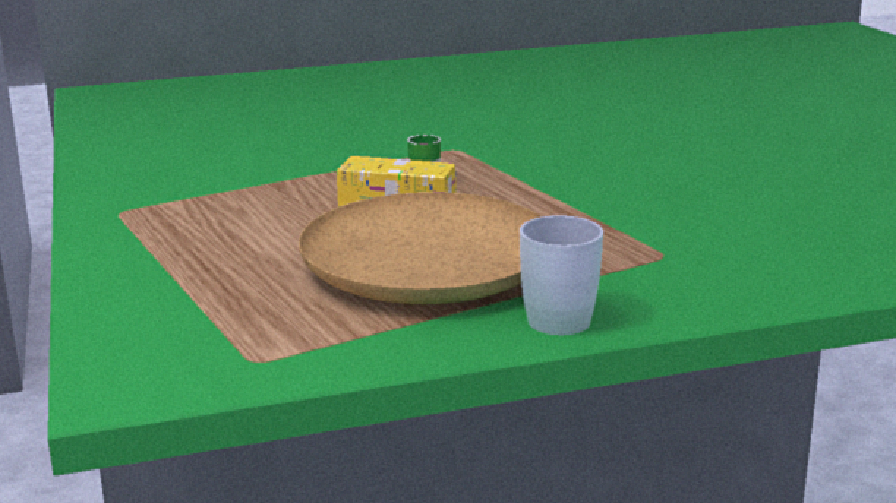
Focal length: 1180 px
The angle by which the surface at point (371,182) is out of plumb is 0°.
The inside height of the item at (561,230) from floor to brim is 6.3 centimetres.
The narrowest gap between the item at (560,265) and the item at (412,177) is 20.1 centimetres.
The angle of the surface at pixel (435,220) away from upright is 62°.
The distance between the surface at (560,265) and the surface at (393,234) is 23.4 centimetres.
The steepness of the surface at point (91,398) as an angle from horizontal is 0°.
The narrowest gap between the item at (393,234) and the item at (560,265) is 1.1 centimetres.
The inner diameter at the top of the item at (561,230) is 5.4 centimetres.
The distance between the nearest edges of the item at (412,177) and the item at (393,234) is 1.2 centimetres.
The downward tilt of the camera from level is 23°.
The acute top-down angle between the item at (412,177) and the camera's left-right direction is 15°.
